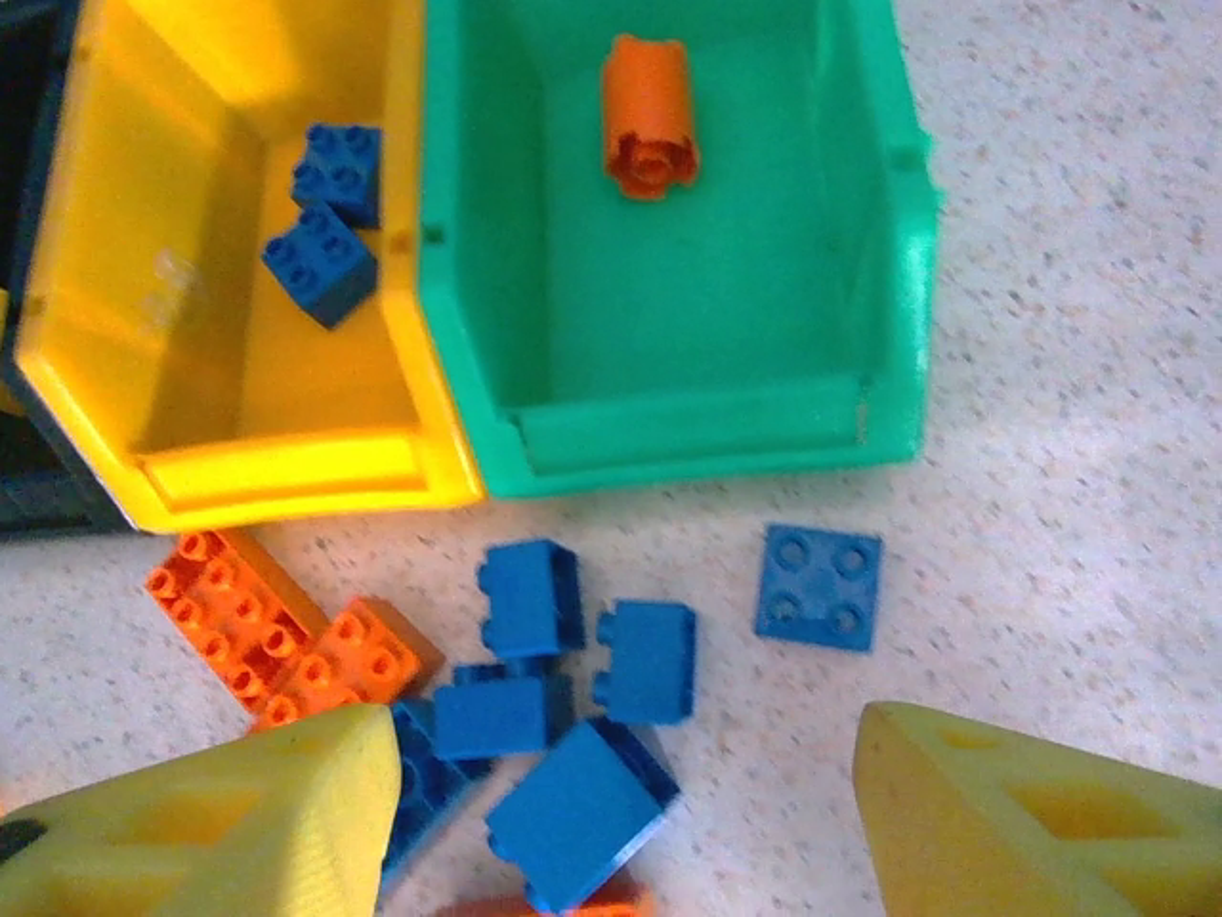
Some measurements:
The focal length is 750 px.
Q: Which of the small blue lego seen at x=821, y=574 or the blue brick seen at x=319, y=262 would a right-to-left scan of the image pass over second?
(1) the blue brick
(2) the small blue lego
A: 1
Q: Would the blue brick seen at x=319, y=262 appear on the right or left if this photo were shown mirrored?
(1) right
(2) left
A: 1
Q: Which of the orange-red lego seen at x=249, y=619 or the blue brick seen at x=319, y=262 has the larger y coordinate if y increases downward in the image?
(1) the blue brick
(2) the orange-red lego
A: 2
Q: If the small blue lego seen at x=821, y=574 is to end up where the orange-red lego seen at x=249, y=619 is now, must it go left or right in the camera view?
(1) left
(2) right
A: 1
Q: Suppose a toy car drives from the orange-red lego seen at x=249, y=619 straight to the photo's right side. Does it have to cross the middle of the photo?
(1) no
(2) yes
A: 2
